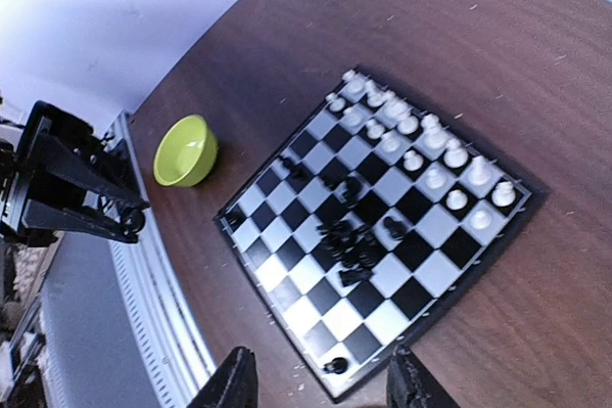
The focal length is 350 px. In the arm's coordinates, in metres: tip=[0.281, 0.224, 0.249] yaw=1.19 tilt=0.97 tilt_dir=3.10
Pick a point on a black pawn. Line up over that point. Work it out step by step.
Black pawn: pixel (337, 367)
Where the gripper would land: (437, 341)
Gap right in the image ≈ -0.090 m
Gap up in the image ≈ -0.019 m
Image right, in the arm's axes = (cos(yaw), sin(yaw)) = (cos(1.19), sin(1.19)) = (0.372, 0.928)
Image up, in the arm's axes = (-sin(yaw), cos(yaw)) = (-0.928, 0.372)
Move = gap right × image right + gap up × image up = -0.090 × (0.372, 0.928) + (-0.019) × (-0.928, 0.372) = (-0.016, -0.091) m
Goal = tip + move = (0.281, 0.224) + (-0.016, -0.091) = (0.265, 0.133) m
Distance to move = √((-0.016)² + (-0.091)²) = 0.092 m
Already lined up (within 0.02 m)? 0.092 ≥ 0.02, so no
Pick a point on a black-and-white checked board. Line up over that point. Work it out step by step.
Black-and-white checked board: pixel (356, 322)
Where the gripper would land: (437, 341)
Gap right in the image ≈ -0.073 m
Gap up in the image ≈ 0.024 m
Image right, in the arm's axes = (cos(yaw), sin(yaw)) = (cos(1.19), sin(1.19)) = (0.372, 0.928)
Image up, in the arm's axes = (-sin(yaw), cos(yaw)) = (-0.928, 0.372)
Move = gap right × image right + gap up × image up = -0.073 × (0.372, 0.928) + 0.024 × (-0.928, 0.372) = (-0.049, -0.059) m
Goal = tip + move = (0.281, 0.224) + (-0.049, -0.059) = (0.232, 0.165) m
Distance to move = √((-0.049)² + (-0.059)²) = 0.077 m
Already lined up (within 0.02 m)? 0.077 ≥ 0.02, so no
